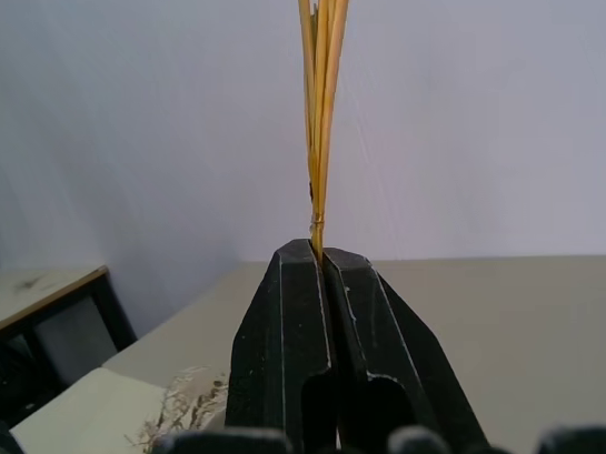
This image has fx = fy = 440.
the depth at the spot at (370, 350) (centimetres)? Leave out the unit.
6.3
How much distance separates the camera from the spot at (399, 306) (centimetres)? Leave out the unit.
7.2
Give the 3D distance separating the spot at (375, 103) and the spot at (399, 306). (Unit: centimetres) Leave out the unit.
63.4
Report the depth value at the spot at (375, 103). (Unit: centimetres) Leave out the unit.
66.7
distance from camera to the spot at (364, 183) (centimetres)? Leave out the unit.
74.0
